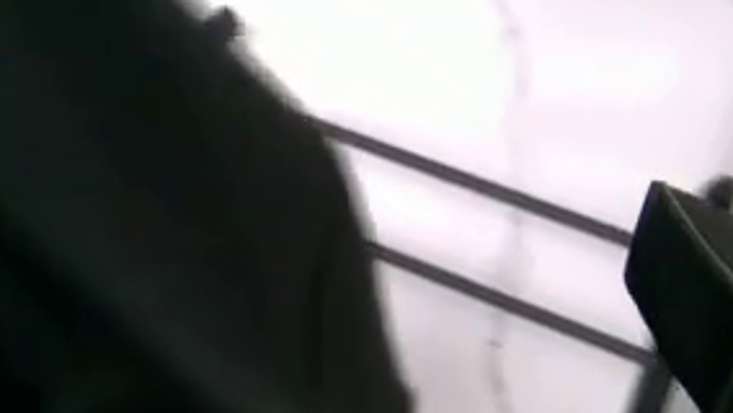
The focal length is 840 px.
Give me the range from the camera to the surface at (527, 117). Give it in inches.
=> 47.7 in
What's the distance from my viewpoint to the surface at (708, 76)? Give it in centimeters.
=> 124.7 cm
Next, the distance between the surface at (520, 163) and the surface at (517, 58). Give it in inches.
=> 7.0 in
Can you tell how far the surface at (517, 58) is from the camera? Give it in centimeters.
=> 125.9 cm
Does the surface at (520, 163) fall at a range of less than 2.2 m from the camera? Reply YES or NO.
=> YES
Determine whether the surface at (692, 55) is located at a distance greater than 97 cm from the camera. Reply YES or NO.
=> YES
